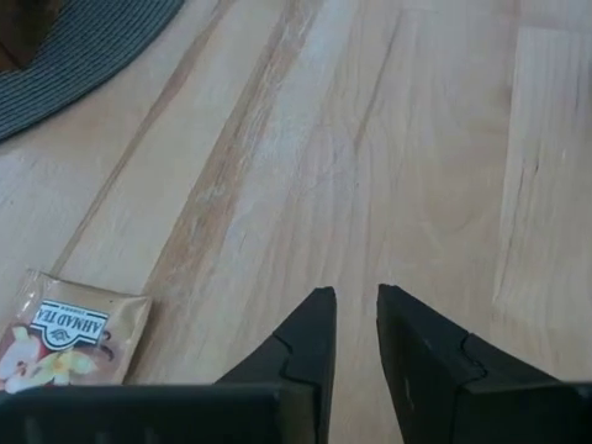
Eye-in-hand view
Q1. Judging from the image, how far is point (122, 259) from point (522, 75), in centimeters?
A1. 22.4

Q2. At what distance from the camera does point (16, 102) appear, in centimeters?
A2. 23.7

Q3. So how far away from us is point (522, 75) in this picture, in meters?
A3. 0.209

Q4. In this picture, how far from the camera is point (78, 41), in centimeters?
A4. 26.3

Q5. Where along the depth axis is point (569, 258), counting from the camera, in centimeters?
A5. 15.9

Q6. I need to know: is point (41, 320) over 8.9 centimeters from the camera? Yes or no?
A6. Yes

